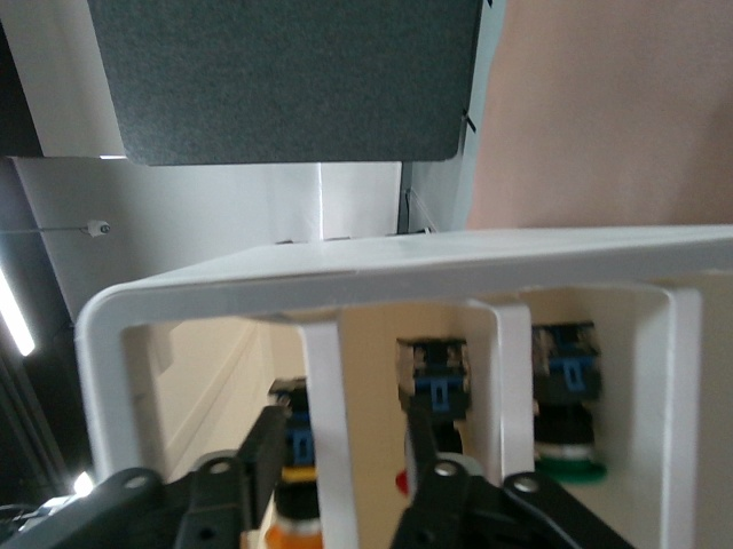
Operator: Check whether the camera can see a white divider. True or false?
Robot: True
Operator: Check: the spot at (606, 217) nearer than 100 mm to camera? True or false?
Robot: False
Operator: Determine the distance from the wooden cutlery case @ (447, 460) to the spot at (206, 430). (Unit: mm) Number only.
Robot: Not visible
